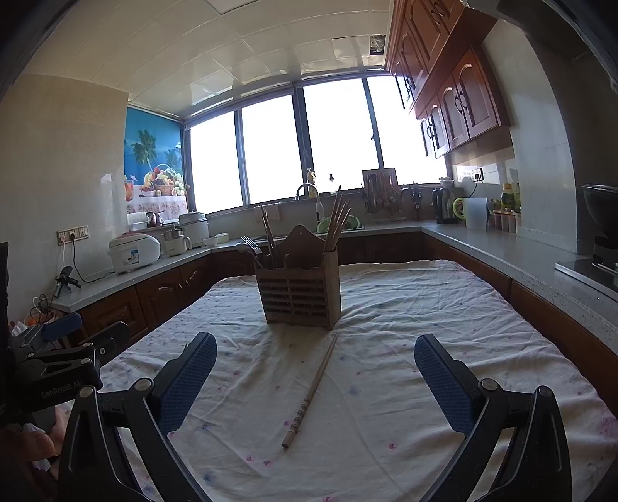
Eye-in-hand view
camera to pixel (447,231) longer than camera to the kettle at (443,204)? No.
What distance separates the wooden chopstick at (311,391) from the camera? Roughly 26.4 centimetres.
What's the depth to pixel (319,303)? Roughly 41.3 centimetres.
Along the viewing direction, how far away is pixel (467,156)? Roughly 129.1 centimetres.
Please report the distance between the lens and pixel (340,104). Roughly 187.6 centimetres.
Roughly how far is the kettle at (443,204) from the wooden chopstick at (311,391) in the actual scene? Roughly 141.4 centimetres.
